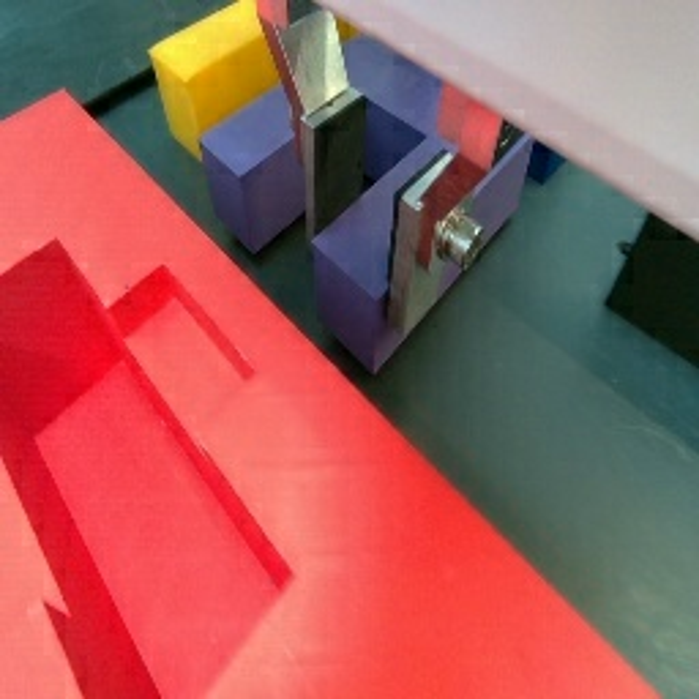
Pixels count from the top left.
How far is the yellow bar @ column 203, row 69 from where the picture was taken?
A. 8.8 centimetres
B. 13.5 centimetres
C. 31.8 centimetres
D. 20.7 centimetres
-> D
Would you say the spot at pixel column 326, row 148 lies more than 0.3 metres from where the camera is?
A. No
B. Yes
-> A
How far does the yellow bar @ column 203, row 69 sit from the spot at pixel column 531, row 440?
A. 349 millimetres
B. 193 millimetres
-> B
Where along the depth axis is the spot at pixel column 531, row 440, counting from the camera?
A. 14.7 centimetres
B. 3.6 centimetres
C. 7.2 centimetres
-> A
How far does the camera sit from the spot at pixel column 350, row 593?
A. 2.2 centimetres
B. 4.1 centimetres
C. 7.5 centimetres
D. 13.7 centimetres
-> C
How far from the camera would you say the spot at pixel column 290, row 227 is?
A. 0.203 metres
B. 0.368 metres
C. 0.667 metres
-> A
